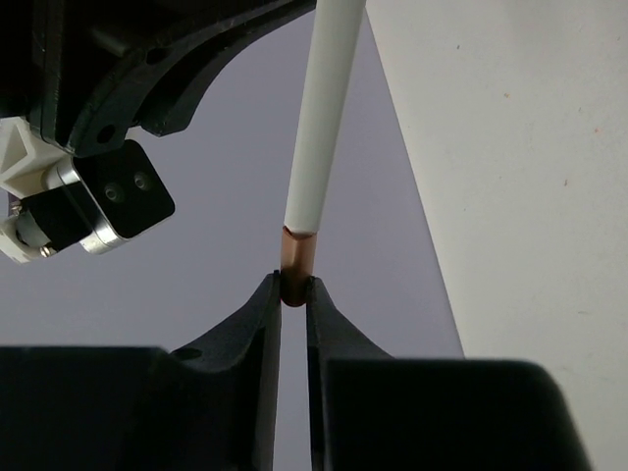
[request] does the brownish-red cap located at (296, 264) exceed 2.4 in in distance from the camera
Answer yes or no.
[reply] Yes
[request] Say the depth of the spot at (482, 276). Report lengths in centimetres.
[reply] ~53.1 cm
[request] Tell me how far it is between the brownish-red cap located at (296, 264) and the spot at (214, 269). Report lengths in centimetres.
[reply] ~54.6 cm
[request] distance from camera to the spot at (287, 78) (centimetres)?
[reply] ~67.5 cm
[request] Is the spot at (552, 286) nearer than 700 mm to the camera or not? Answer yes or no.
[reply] Yes
